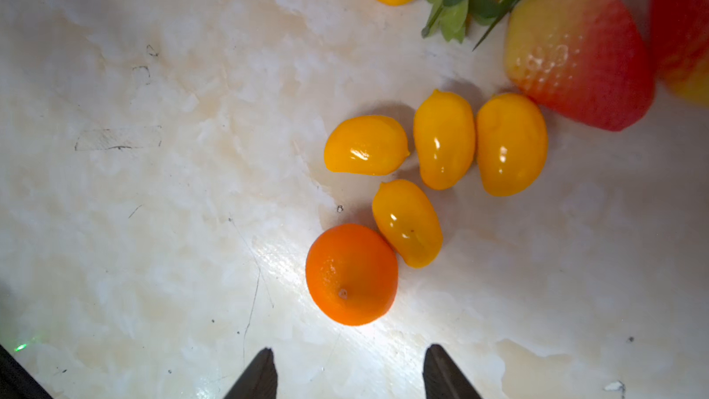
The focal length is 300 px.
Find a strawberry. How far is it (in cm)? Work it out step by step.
Position in the image: (576, 53)
Edges: (510, 16), (654, 83)
Size in pixels = sqrt((654 - 510)**2 + (83 - 16)**2) = 159 px
Actual size ~ 5.6 cm
Depth = focal length * actual size / size in pixels = 300 * 5.6 / 159 = 10.6 cm
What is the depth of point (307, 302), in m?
0.162
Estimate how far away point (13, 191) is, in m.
0.211
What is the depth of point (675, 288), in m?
0.123
